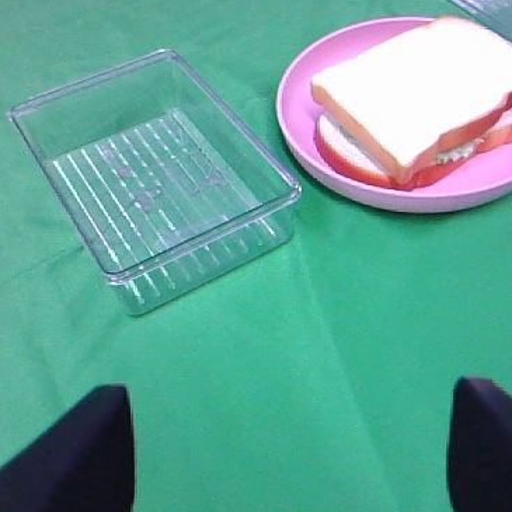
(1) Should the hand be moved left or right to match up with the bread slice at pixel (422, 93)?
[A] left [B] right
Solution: B
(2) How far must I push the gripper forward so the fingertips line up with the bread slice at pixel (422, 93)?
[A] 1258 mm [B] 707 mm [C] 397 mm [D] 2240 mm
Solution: C
